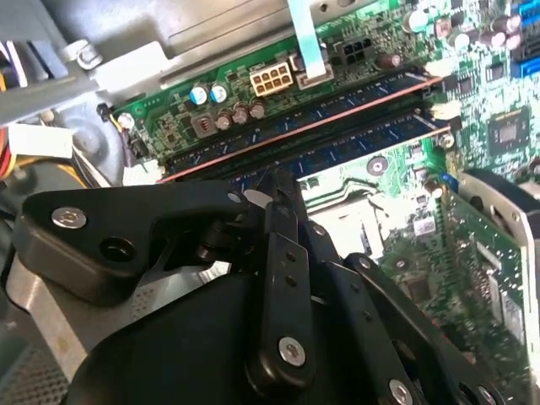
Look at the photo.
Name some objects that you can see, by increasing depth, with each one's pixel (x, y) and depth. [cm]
- light blue ribbon cable: [302, 19], 14.1 cm
- white cable connector: [444, 67], 14.8 cm
- blue RAM module: [392, 86], 14.9 cm
- white cable connector: [450, 110], 15.8 cm
- blue RAM module: [352, 145], 16.4 cm
- green expansion card: [488, 265], 16.5 cm
- white cable connector: [149, 172], 19.1 cm
- green computer motherboard: [462, 270], 20.4 cm

